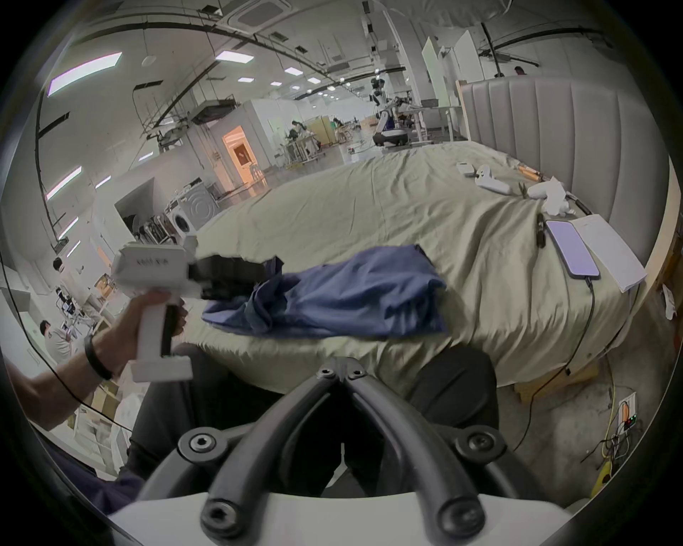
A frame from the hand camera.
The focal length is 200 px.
What's the depth of the spot at [478, 144] in this frame? No need to be exact. Say it as you would aloud.
Seventy-four centimetres
How do the spot at [460, 327] and the spot at [252, 121] compare, which is closer to the camera?
The spot at [460, 327]
i need the depth for the spot at [279, 196]
No need to be exact. Say it as you would aloud.
Ninety-seven centimetres
Estimate the camera's range to the spot at [326, 332]. No need to be exact. Say it as you would aloud.
Twenty-seven centimetres
If I drew a straight line from the spot at [460, 327] to the spot at [279, 196], how long would it be? No need to be exact. Say it as you would aloud.
One hundred centimetres
